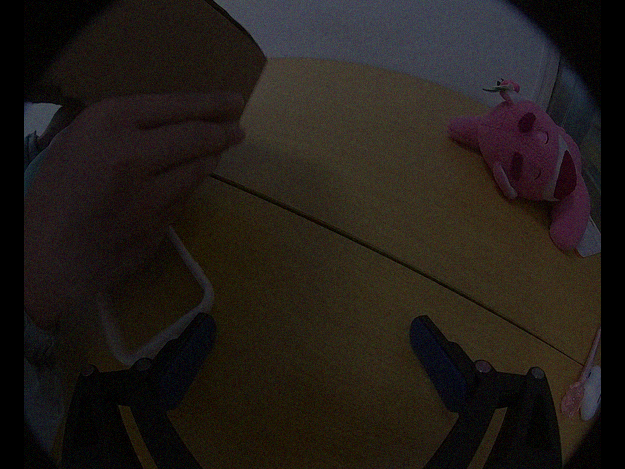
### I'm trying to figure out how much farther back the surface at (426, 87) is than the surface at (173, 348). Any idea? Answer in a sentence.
The surface at (426, 87) sits 43.4 centimeters further back.

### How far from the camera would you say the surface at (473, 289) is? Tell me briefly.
Roughly 12.3 centimeters from the viewpoint.

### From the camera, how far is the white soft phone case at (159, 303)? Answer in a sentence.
Its depth is about 11.7 centimeters.

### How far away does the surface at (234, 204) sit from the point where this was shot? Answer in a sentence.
The surface at (234, 204) sits about 17.0 centimeters away.

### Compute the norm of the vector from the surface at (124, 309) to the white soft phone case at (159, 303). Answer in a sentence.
That's roughly 3.2 centimeters.

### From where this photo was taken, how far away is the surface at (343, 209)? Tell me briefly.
Close to 16.7 centimeters.

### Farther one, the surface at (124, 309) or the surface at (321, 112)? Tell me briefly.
The surface at (321, 112), I'd say.

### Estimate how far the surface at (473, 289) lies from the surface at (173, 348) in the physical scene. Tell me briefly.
17.1 centimeters or so.

